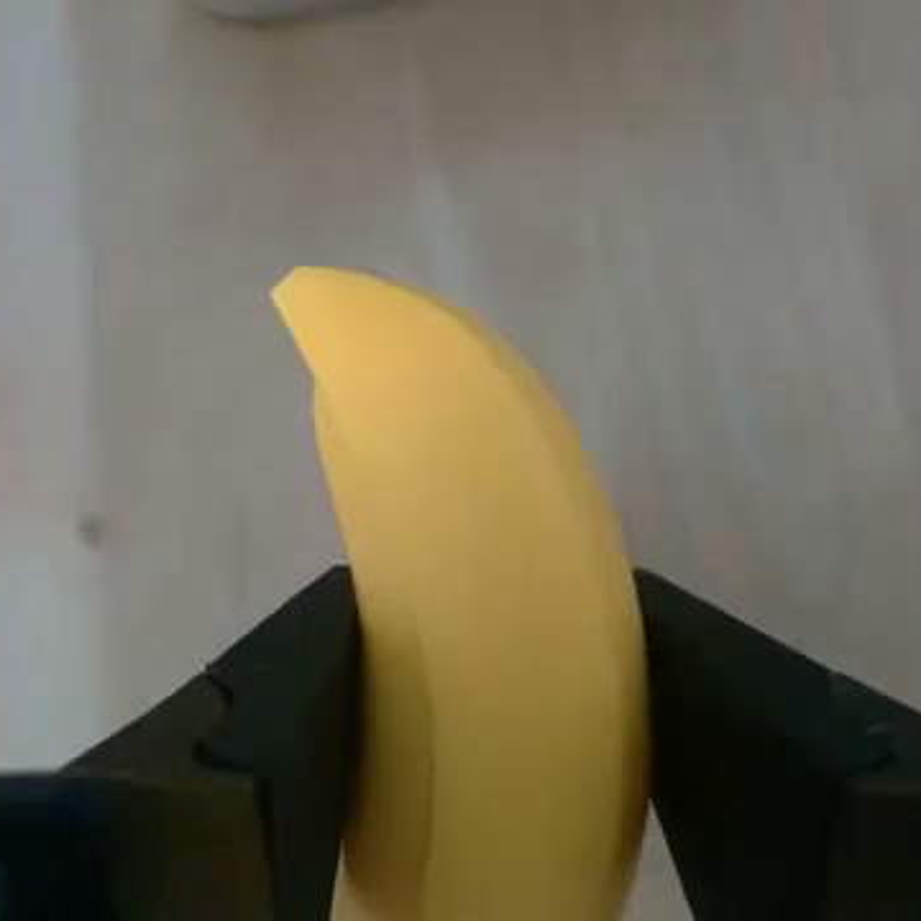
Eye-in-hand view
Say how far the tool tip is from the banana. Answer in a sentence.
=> Measured at the fingertips, my distance to the banana is 3.2 cm.
